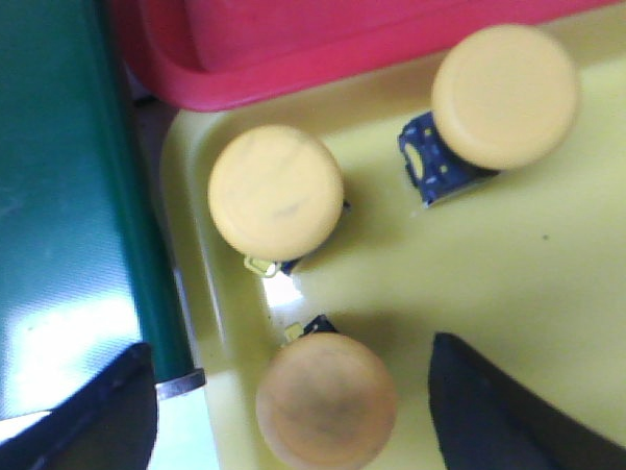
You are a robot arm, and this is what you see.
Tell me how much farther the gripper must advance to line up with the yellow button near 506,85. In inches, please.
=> Approximately 1.9 in.
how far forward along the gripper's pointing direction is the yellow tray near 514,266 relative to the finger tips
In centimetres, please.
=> Approximately 9.4 cm.
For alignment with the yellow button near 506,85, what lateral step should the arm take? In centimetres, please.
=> 5.5 cm right.
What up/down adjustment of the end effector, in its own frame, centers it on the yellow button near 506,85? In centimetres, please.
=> 6.0 cm up.
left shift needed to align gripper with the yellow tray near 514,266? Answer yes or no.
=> No.
